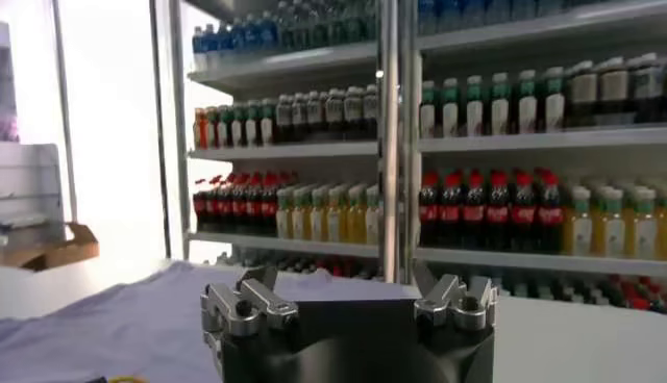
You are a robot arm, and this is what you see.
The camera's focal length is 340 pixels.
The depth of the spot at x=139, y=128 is 210 centimeters.
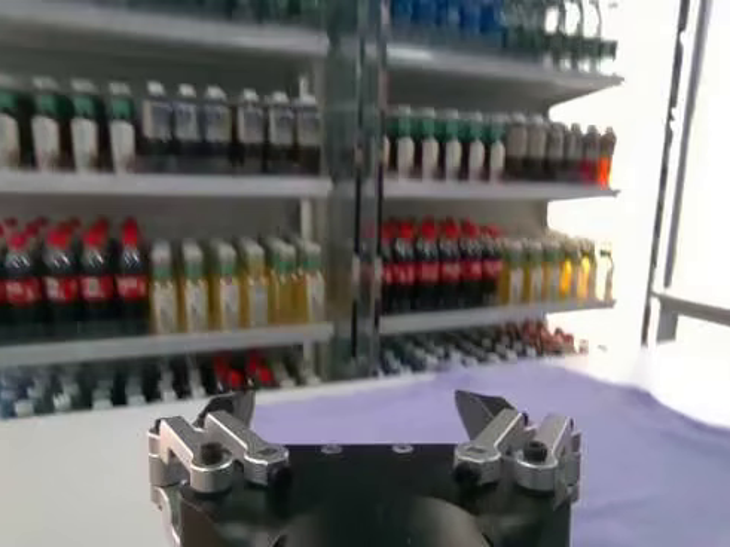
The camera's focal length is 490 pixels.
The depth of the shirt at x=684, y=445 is 50 centimeters.
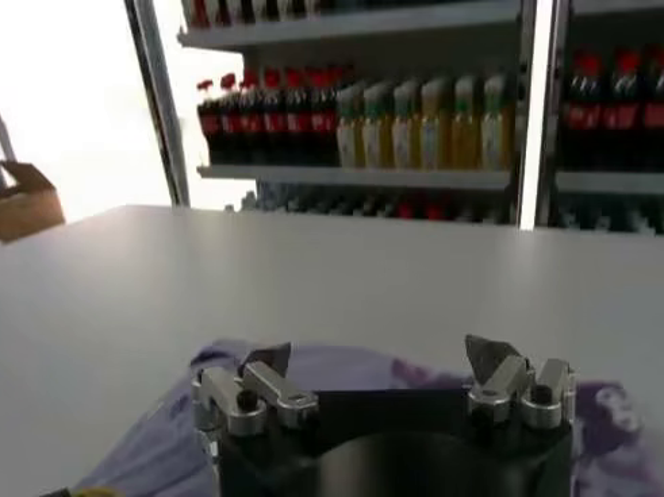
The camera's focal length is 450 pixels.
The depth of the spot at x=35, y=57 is 235 centimeters.
